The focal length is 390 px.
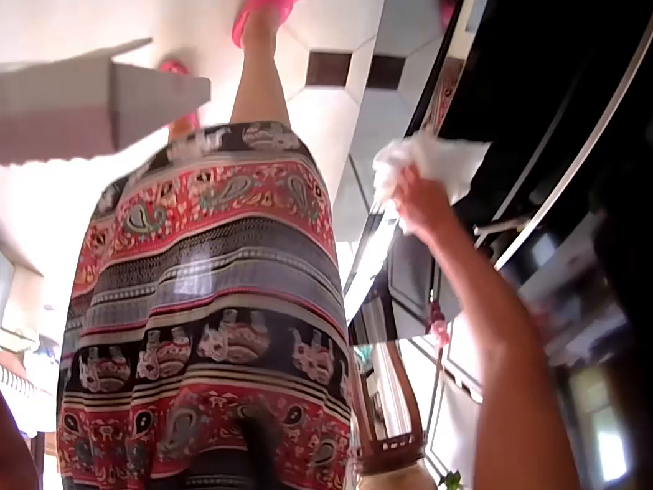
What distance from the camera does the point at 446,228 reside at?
0.561 metres

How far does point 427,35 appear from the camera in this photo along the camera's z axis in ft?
2.439

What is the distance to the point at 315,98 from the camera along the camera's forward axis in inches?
33.81

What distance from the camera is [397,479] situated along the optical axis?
3.615 feet

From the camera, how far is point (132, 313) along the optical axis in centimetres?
39.9

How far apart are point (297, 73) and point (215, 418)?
2.382ft

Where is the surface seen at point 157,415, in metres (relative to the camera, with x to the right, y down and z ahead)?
(-0.172, 0.185, 0.351)

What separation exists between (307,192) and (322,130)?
477 mm

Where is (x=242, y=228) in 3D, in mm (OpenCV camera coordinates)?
(-90, -18, 407)

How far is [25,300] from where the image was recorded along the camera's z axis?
1056 mm

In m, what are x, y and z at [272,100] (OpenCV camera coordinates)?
(-0.081, -0.228, 0.572)

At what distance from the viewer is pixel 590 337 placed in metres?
2.340

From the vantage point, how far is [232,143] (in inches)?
19.15

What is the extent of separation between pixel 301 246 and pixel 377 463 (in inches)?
40.29

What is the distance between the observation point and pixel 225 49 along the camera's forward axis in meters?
0.699

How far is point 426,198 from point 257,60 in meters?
0.371

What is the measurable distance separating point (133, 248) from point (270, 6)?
500 mm
